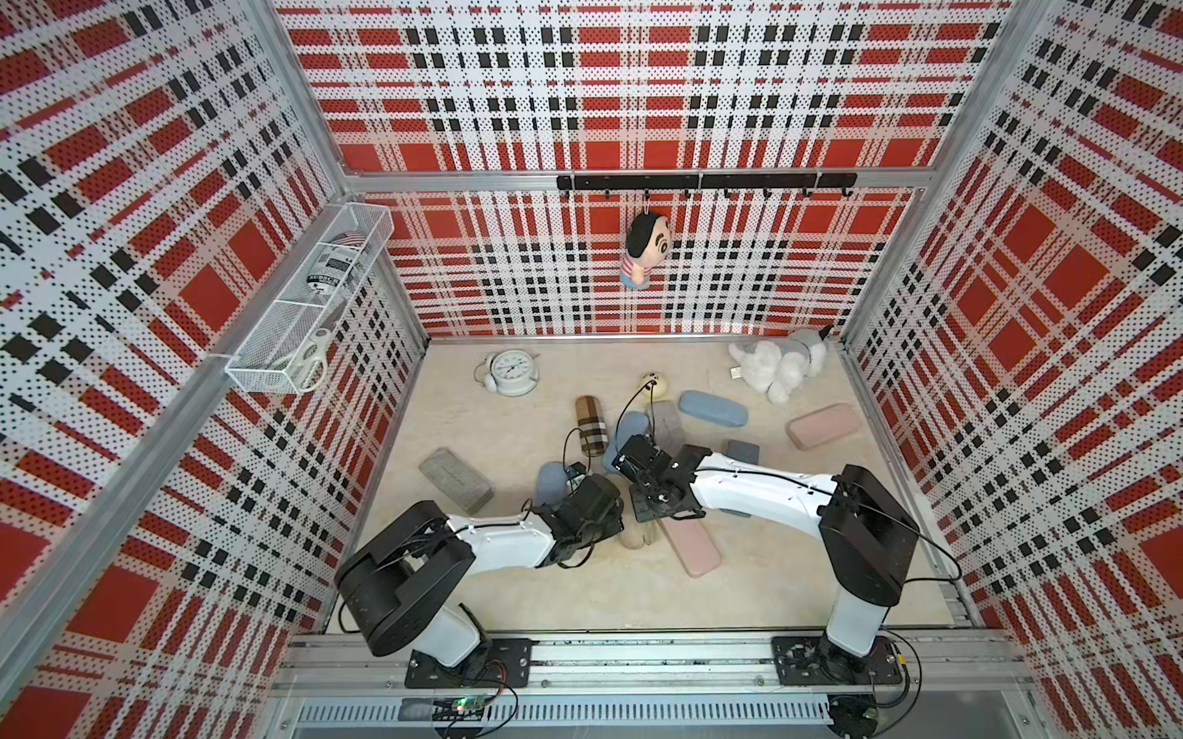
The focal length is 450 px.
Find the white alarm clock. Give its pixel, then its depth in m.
(513, 373), 1.107 m
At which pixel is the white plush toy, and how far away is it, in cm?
(774, 372), 106.7 cm
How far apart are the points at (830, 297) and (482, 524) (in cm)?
104.1
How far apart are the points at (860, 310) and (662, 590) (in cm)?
86.7
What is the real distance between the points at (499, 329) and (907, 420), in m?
1.060
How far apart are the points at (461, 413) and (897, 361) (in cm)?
105.2
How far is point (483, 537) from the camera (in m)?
0.521
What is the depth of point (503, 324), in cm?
126.3
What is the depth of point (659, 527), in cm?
89.8
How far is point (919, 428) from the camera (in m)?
1.002
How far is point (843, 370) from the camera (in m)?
1.179
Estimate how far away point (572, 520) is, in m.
0.702
